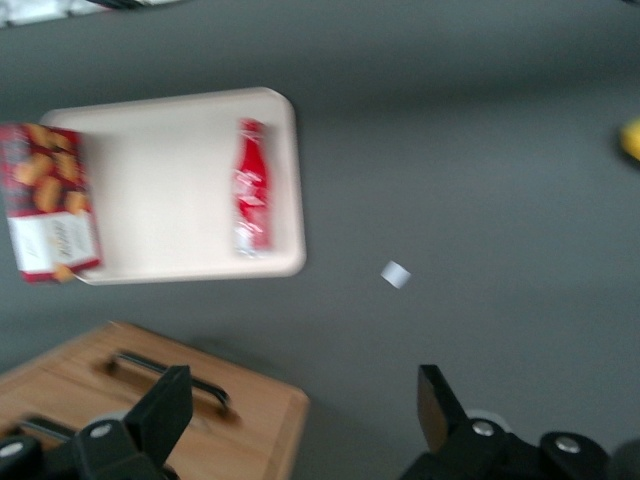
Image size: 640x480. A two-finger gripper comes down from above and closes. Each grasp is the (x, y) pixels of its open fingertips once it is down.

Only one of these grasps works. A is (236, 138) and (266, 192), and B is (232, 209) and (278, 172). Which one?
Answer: B

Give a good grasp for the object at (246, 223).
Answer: [[228, 198], [283, 189]]

